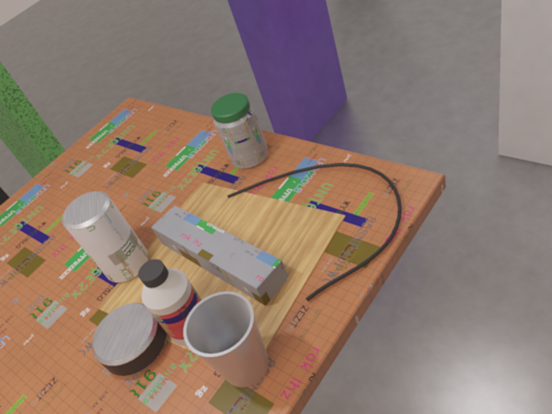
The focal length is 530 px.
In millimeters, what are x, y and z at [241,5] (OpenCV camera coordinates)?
(-124, -731, 1919)

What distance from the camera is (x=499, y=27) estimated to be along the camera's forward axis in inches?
98.24

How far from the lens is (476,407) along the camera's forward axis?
1.360 m

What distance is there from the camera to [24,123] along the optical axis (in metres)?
2.047

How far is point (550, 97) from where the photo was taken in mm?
1655

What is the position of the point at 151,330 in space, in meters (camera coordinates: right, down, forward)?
(-0.146, 0.145, 0.621)

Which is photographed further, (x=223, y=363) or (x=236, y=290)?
(x=236, y=290)

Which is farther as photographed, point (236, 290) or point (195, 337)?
point (236, 290)

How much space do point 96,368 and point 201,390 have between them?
0.495 feet

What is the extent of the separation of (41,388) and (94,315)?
4.22 inches

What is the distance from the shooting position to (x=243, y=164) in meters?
0.826

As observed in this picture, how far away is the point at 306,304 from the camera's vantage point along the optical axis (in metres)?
0.631

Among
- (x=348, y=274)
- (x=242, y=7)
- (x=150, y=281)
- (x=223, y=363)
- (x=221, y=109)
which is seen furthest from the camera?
(x=242, y=7)

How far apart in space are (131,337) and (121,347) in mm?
16

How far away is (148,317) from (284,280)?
6.73 inches

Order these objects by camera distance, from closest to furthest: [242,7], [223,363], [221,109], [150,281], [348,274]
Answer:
[223,363] → [150,281] → [348,274] → [221,109] → [242,7]

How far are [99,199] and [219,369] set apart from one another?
28.3 cm

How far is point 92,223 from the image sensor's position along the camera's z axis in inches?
25.78

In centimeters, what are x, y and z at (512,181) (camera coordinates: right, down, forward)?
(82.2, -8.8, 183.6)

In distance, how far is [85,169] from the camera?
0.968 meters

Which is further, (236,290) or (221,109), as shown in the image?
(221,109)

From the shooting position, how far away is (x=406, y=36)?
266.4 centimetres

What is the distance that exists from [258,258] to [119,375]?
0.703 feet
